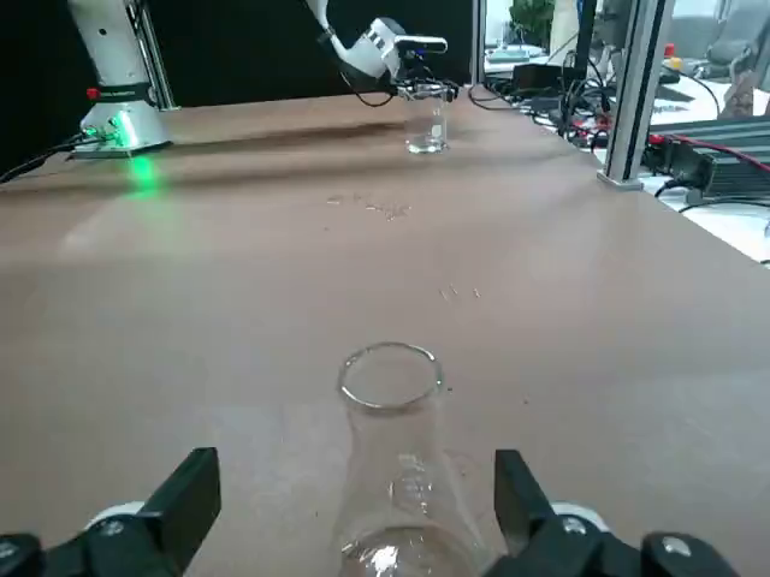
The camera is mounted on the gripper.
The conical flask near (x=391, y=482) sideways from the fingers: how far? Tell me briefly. 0.011 m to the right.
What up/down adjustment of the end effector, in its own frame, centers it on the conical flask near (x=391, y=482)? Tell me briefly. Move 0.080 m down.
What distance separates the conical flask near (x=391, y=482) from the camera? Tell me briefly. Roughly 0.288 m.
